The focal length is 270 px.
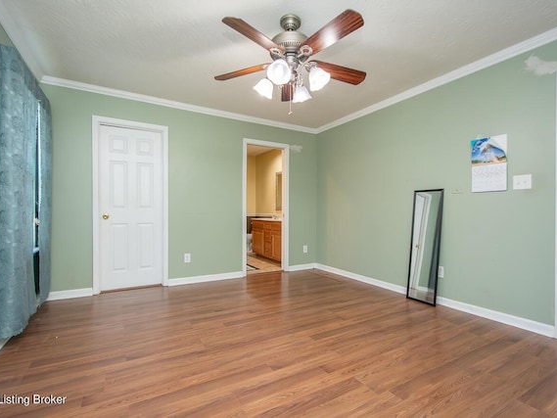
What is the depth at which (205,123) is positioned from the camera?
13.0 feet

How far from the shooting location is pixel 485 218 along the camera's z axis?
2717mm

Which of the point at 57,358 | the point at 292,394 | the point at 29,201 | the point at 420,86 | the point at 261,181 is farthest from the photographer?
the point at 261,181

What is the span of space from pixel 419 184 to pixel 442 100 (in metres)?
0.95

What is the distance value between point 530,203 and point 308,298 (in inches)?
89.9

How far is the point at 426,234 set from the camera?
3.23 metres

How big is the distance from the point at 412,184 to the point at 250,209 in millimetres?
4811

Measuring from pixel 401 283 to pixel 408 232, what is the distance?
2.13 feet

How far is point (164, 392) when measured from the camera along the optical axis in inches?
60.9

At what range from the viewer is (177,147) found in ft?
12.4

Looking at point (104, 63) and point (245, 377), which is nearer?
point (245, 377)

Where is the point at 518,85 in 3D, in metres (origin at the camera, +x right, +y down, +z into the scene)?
(2.13, -1.10, 2.50)

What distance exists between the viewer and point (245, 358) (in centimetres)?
191

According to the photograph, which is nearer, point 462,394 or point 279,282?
point 462,394

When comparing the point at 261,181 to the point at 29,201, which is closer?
the point at 29,201

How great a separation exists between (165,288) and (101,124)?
223cm

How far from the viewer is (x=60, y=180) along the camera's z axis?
10.1 ft

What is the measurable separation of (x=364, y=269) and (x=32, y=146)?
159 inches

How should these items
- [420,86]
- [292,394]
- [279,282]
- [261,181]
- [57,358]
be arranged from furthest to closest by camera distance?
[261,181], [279,282], [420,86], [57,358], [292,394]

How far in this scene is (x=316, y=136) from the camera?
497cm

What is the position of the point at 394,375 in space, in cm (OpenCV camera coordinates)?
(73, 105, 175)

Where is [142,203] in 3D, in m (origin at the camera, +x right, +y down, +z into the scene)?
(-1.83, -0.08, 3.62)

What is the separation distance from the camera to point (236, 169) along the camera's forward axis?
13.8ft
